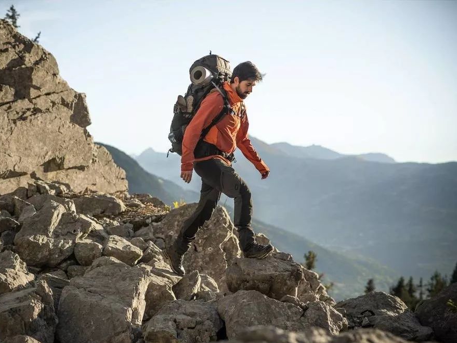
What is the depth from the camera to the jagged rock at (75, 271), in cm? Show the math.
Opposite edges: (67, 273), (87, 267)
Actual size across the view ~ 38.9 cm
Apparent size = sqrt((87 - 67)**2 + (273 - 267)**2) = 21 px
Focal length ~ 370 px
Depth = focal length * actual size / apparent size = 370 * 38.9 / 21 = 685.4 cm
